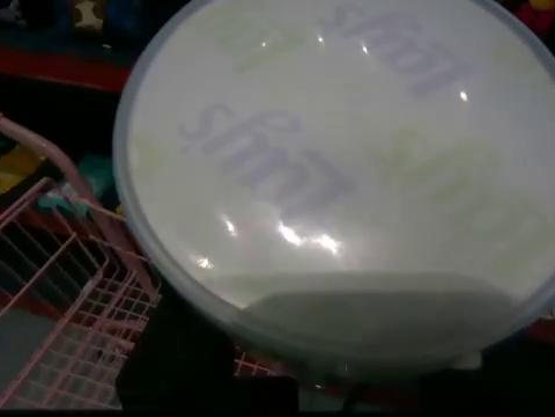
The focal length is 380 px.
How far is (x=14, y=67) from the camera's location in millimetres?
627

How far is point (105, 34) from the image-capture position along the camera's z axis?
2.040 feet

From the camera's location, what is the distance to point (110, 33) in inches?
24.33

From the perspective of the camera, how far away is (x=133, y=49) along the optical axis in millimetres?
632

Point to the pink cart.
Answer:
(34, 290)

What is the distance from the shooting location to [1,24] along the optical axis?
684 millimetres

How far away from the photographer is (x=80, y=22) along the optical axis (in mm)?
611

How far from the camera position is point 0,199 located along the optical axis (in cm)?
92.5

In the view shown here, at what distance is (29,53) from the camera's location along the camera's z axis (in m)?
0.63
